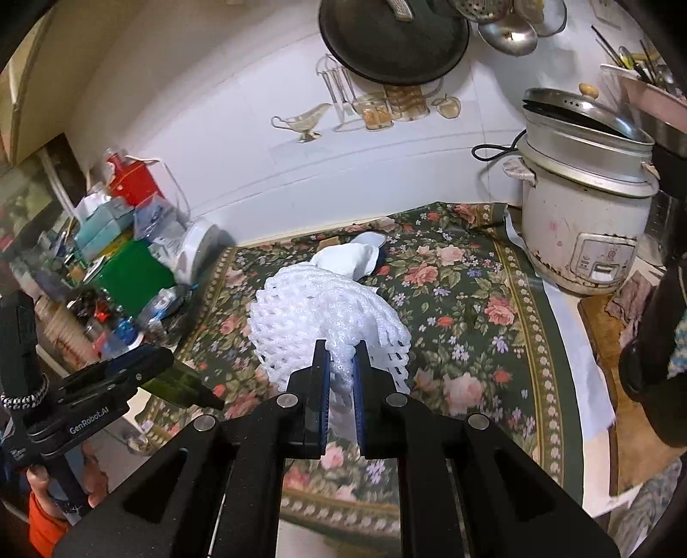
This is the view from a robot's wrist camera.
(1) Tell me how far it is between point [418, 317] and point [243, 371].
A) 30.6 centimeters
B) 15.8 centimeters
C) 114.5 centimeters
D) 59.2 centimeters
Solution: A
(2) What is the direct line distance between point [244, 93] and point [289, 66]?
A) 19.4 centimeters
B) 11.3 centimeters
Solution: B
(3) Depth of point [561, 283] from the viewer?
A) 29.1 centimeters
B) 20.0 centimeters
Solution: A
(4) please estimate depth for point [418, 317]
A) 38.6 centimeters
B) 69.5 centimeters
C) 11.9 centimeters
D) 21.5 centimeters
Solution: A
(5) Estimate the distance from the camera to point [357, 345].
A) 11.6 centimeters
B) 20.4 centimeters
Solution: A
(6) Range to point [243, 371]?
A) 22.3 centimeters
B) 42.3 centimeters
Solution: B
